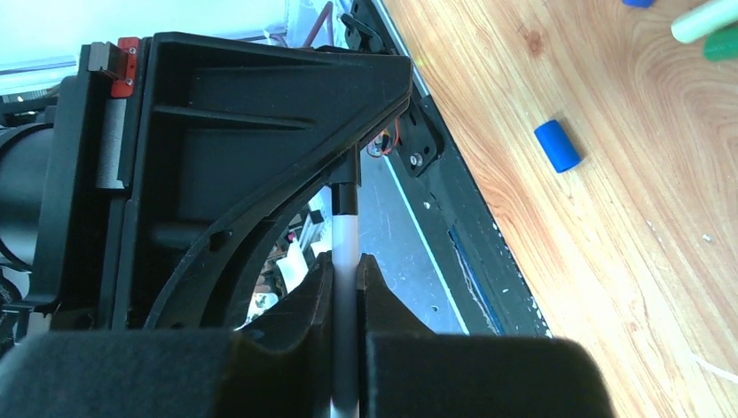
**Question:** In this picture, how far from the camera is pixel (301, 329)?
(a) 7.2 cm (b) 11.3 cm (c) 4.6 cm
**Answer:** a

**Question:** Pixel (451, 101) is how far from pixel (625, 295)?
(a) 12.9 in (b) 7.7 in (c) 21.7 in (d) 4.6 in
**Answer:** b

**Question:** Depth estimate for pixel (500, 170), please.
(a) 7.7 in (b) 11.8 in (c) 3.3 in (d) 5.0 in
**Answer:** b

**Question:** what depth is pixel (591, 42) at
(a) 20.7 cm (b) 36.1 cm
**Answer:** a

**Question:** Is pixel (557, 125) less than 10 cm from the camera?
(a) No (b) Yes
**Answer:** a

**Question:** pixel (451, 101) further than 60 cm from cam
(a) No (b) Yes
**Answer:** a

